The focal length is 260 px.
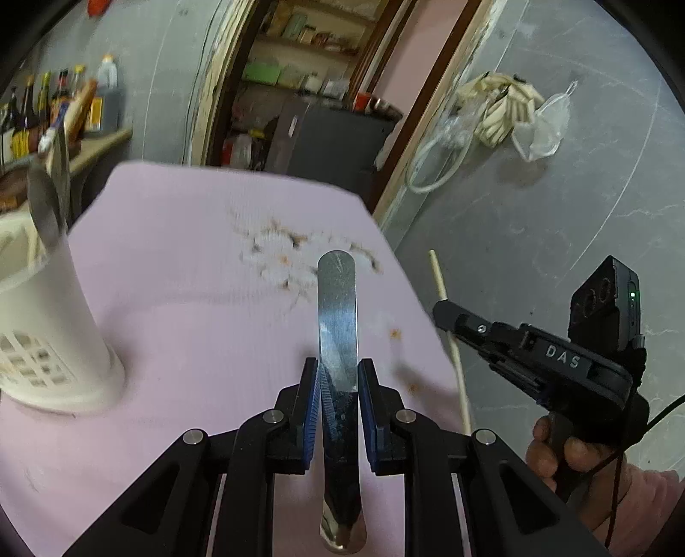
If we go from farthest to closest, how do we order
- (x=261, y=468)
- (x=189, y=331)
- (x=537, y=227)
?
(x=537, y=227) > (x=189, y=331) > (x=261, y=468)

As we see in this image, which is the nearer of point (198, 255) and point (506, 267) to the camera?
point (198, 255)

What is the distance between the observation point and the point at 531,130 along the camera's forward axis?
1.432 ft

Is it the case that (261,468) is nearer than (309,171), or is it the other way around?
(261,468)

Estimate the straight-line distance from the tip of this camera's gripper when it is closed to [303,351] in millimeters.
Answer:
104

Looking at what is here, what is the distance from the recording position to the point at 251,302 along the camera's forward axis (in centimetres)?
24.7

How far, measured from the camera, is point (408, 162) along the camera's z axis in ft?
2.747

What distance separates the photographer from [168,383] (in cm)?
16.3

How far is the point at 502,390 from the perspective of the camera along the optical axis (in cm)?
60.3

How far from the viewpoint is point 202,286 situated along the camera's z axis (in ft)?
0.779

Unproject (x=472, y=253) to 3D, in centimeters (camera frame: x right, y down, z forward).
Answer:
(41.9, -14.0, 74.1)

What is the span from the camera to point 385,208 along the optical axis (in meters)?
0.982

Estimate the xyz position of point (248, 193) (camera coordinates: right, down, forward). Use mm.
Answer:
(-146, -169, 386)

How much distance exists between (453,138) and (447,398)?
29.08 inches

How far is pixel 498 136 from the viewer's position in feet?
1.874

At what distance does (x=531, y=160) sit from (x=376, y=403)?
31.45 inches

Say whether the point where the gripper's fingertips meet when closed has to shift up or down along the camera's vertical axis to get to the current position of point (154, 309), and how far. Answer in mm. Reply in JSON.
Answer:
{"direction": "up", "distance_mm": 25}

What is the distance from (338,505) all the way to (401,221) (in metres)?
1.032

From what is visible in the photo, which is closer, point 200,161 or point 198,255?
point 198,255

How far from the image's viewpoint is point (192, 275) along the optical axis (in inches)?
9.52

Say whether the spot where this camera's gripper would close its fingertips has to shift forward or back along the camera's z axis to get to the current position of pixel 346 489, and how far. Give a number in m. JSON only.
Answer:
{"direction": "back", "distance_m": 0.034}

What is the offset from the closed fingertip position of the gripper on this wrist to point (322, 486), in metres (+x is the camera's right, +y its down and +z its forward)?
(-0.011, 0.097, 0.022)

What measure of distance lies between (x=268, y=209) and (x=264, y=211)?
0.010 meters

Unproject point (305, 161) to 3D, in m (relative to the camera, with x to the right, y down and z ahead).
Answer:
(-0.150, -0.625, 1.081)

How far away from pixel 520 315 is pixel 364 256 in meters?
0.504

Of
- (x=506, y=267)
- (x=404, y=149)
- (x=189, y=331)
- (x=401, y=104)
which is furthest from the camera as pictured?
(x=401, y=104)

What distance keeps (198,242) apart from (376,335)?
0.230 metres
